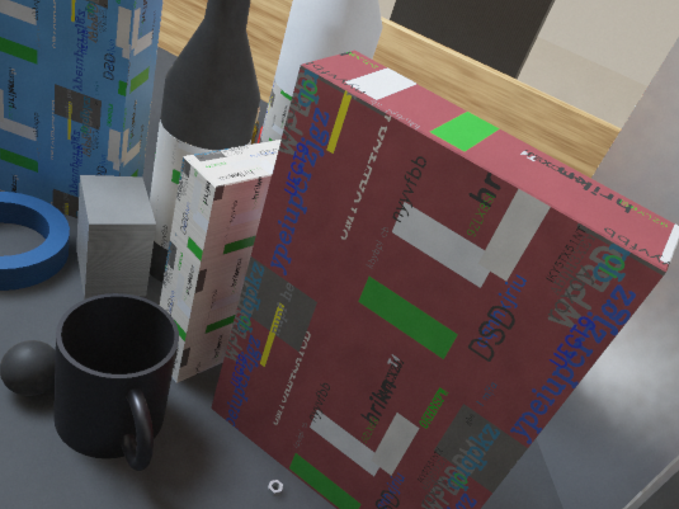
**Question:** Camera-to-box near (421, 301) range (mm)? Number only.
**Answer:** 350

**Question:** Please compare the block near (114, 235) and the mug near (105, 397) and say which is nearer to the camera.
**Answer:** mug

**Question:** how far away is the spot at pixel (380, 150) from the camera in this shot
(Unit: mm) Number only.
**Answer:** 328

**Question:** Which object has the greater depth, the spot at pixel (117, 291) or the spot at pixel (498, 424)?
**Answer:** spot at pixel (117, 291)

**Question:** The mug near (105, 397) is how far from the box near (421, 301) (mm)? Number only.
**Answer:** 211

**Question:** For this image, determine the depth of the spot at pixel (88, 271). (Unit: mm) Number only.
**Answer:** 535

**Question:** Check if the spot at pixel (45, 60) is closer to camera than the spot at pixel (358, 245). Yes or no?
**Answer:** no

